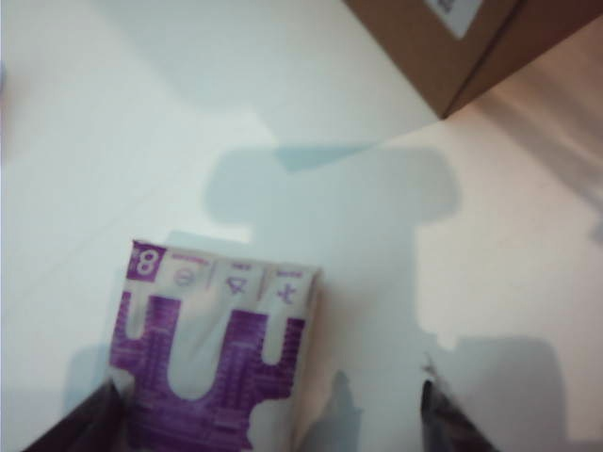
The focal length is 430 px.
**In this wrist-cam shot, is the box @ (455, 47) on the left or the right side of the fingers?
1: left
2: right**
2

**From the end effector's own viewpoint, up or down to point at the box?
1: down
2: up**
2

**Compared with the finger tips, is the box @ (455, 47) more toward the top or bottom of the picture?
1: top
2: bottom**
1

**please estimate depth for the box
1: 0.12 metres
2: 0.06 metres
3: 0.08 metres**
1

